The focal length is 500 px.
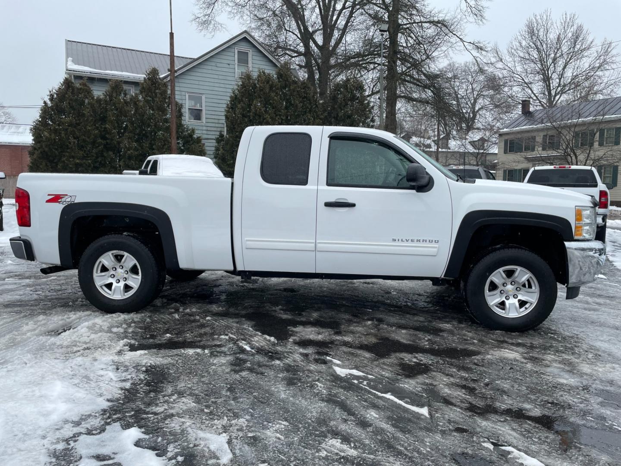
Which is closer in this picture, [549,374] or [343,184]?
[549,374]

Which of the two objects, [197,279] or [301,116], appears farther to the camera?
[301,116]

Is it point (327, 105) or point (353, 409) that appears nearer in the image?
point (353, 409)

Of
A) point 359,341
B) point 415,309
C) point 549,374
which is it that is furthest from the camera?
point 415,309

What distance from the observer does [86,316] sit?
517 centimetres

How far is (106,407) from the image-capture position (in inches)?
125

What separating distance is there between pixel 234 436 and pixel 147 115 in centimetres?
1901

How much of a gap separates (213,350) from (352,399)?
1.44 m

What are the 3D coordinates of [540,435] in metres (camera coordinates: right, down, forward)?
(1.37, 1.21, 2.95)

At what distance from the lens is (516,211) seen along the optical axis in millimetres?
4754

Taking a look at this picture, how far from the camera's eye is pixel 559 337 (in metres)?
4.80

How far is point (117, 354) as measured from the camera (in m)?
4.09

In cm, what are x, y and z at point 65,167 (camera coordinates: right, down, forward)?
(-951, -256, 1927)

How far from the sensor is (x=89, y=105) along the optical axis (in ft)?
63.1

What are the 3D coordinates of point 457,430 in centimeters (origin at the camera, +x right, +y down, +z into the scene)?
(89, 119, 299)

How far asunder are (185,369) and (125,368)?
457mm

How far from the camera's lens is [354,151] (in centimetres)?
504

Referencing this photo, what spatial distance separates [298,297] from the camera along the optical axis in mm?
6219

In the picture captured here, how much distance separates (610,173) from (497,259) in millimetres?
34748

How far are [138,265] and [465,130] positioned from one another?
70.4 feet

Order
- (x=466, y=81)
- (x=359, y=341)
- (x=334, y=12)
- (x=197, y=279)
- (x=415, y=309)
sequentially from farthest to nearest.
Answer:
1. (x=466, y=81)
2. (x=334, y=12)
3. (x=197, y=279)
4. (x=415, y=309)
5. (x=359, y=341)

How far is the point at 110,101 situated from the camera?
64.8 feet

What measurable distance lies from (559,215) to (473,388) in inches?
82.5
